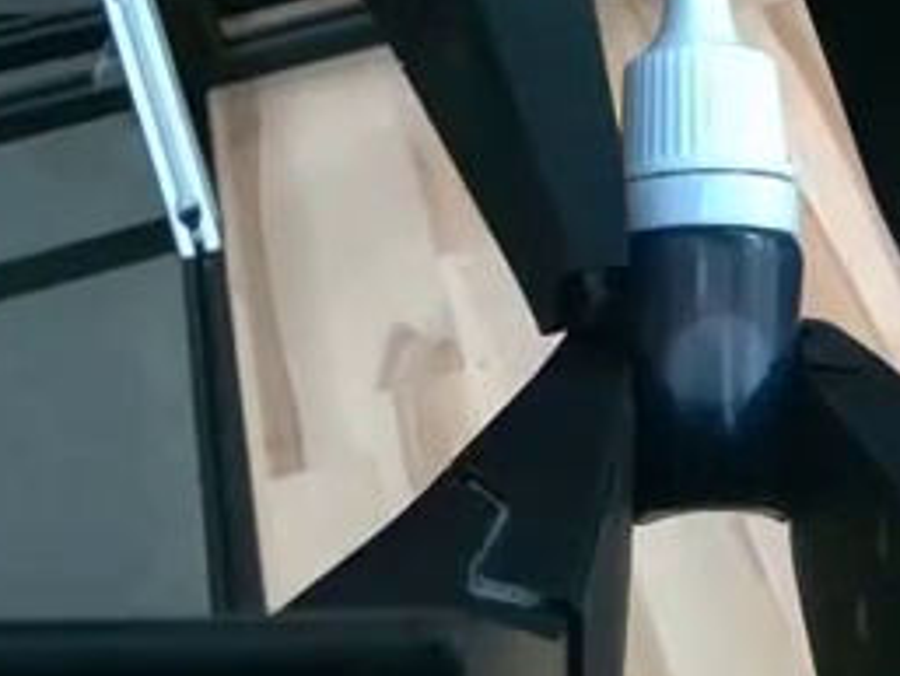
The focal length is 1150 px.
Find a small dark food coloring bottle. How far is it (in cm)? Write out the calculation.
Location: (712, 208)
Edge pixels: (630, 246), (795, 242)
Size in the image = √((795 − 630)² + (246 − 242)²) = 165 px
True size ≈ 1.4 cm
Distance = focal length × true size / size in the image = 1150 × 1.4 / 165 = 9.8 cm
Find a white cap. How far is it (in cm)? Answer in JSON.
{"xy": [705, 127], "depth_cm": 9.9}
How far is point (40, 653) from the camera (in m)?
0.035
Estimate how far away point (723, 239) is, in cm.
9.6
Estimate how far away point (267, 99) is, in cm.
61.2
